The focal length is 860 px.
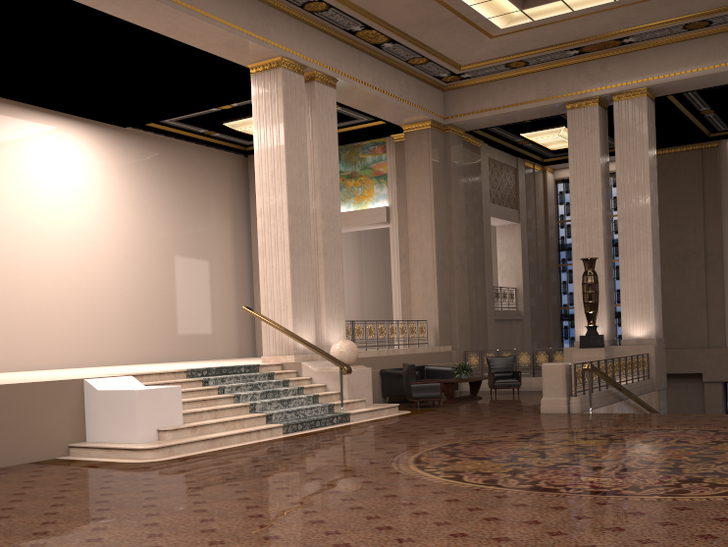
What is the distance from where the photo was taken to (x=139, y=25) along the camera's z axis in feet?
45.3

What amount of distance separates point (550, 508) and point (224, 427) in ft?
20.5

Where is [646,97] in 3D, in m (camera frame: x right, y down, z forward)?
(5.93, -3.66, 18.70)

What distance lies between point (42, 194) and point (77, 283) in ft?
6.37

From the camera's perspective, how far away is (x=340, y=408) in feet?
46.3

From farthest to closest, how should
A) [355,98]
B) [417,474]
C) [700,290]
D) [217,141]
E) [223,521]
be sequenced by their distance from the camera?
1. [700,290]
2. [217,141]
3. [355,98]
4. [417,474]
5. [223,521]

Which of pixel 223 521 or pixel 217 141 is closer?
pixel 223 521

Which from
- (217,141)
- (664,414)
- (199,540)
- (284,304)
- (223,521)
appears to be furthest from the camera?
(217,141)

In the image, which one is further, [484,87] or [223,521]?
[484,87]

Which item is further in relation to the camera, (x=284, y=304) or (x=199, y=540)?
(x=284, y=304)

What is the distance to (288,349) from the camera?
50.3 ft

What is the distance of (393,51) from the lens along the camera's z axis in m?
18.4

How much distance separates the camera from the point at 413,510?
21.2 ft

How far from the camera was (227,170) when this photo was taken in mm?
22912

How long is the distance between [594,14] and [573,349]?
6455mm

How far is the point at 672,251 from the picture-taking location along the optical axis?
2471 cm

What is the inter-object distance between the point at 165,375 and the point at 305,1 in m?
7.05

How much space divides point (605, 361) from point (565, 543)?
34.9 ft

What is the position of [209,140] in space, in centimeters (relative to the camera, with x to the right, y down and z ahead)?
(-388, -330, 2203)

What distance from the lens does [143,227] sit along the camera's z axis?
66.2 ft

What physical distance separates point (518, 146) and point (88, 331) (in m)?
12.8

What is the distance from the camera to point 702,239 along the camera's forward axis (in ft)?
79.7

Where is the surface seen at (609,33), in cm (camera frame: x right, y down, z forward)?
(497, -481, 1810)
